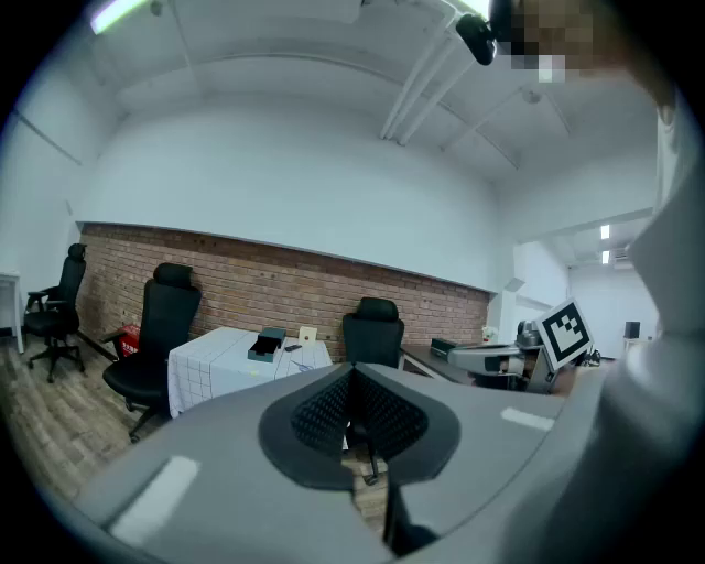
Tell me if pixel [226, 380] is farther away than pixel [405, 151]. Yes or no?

No.

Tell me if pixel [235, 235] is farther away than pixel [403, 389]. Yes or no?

Yes.

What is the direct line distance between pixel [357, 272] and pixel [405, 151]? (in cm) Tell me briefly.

approx 142.9 cm

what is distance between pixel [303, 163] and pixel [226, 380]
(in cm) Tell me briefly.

Roughly 153.6 cm in a straight line.

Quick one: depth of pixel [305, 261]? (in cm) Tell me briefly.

Around 127.1 cm.

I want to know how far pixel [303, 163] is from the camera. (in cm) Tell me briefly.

Estimated at 117.1 cm.

